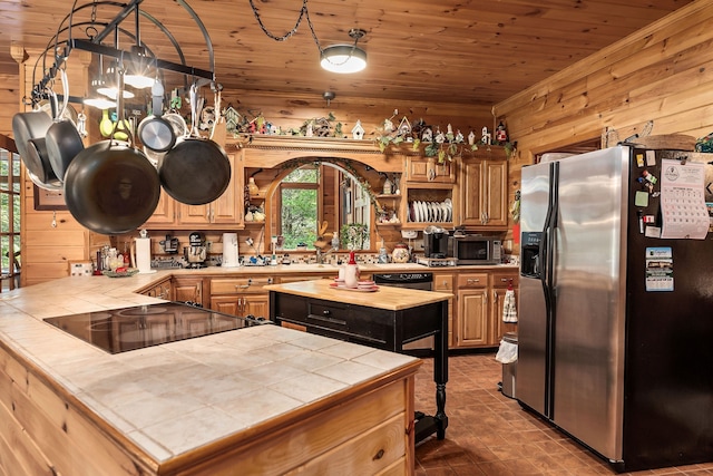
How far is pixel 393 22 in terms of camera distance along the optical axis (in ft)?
10.8

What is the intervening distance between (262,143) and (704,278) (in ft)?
12.2

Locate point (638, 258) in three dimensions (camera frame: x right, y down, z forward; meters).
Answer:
(1.49, 0.11, 2.40)

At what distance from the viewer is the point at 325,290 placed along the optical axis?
293cm

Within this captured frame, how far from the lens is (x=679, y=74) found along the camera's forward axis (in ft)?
10.0

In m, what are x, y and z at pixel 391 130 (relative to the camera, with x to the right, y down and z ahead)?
(0.38, -1.15, 4.88)

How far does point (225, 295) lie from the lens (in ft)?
13.9

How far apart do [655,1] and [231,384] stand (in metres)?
3.43

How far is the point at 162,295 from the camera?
3729mm

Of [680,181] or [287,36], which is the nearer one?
[680,181]

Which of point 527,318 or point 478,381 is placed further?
point 478,381

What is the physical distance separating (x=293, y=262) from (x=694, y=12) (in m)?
3.91

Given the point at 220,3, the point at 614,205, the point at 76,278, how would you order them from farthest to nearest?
the point at 76,278 → the point at 220,3 → the point at 614,205

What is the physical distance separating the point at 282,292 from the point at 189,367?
176 cm

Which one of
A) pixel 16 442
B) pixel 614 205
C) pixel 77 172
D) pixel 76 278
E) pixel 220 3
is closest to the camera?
pixel 77 172

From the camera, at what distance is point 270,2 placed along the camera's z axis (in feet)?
9.78

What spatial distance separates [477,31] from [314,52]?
1.32m

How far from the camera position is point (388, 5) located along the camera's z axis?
9.91ft

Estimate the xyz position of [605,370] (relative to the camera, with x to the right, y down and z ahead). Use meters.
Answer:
(1.34, 0.71, 2.45)

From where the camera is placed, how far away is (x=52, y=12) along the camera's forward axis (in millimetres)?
3076

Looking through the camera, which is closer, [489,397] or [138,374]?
[138,374]

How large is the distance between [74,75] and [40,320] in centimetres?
269

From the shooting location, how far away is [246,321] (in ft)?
6.21
